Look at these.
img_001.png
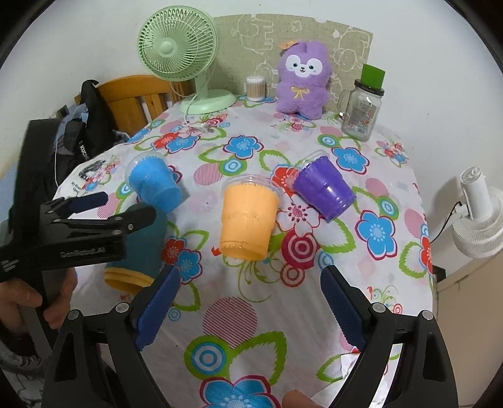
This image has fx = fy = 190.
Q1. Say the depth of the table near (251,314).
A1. ~193 millimeters

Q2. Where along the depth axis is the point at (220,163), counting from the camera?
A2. ~336 millimeters

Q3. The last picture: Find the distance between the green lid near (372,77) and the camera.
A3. ~262 millimeters

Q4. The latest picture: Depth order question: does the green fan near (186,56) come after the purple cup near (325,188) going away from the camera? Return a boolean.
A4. true

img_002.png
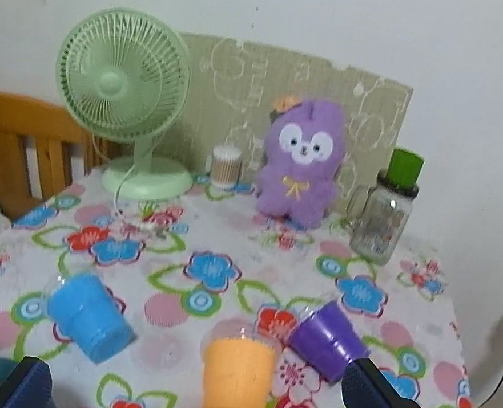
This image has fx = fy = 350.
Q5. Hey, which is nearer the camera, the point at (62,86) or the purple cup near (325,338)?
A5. the purple cup near (325,338)

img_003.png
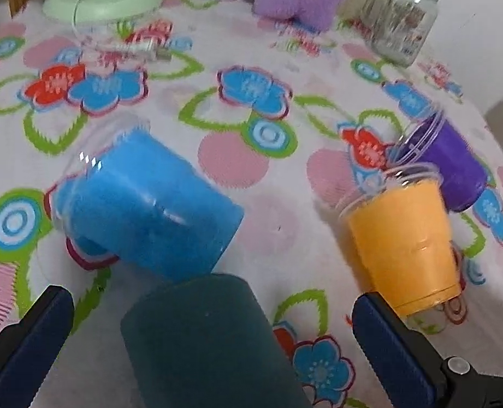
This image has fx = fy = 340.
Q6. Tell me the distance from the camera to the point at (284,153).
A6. ~267 millimeters

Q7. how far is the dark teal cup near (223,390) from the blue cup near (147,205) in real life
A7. ~84 millimeters

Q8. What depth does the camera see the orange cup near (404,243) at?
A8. ~176 millimeters

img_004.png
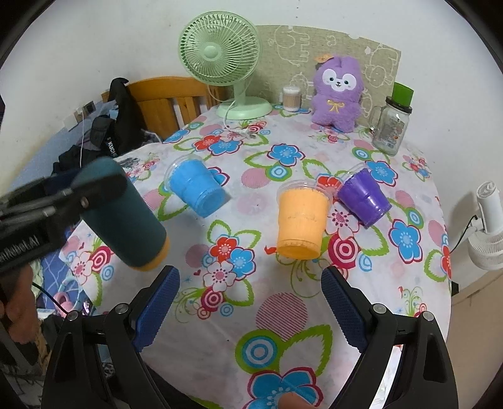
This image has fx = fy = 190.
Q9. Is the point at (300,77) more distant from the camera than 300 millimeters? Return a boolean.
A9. true

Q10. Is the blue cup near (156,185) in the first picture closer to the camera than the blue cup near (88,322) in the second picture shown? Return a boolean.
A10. true

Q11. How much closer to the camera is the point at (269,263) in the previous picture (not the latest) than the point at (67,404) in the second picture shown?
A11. 42 millimeters

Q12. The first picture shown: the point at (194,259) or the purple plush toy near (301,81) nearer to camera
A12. the point at (194,259)

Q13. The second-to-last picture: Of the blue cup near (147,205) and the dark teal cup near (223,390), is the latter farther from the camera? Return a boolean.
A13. false

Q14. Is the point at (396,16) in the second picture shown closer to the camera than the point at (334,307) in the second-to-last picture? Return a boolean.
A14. false

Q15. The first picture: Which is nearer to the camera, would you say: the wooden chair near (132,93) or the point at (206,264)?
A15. the point at (206,264)

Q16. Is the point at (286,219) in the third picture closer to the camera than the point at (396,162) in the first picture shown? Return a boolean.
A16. true

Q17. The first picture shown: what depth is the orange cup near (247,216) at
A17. ~199 millimeters

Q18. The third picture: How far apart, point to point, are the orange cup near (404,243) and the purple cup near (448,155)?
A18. ~116 millimeters

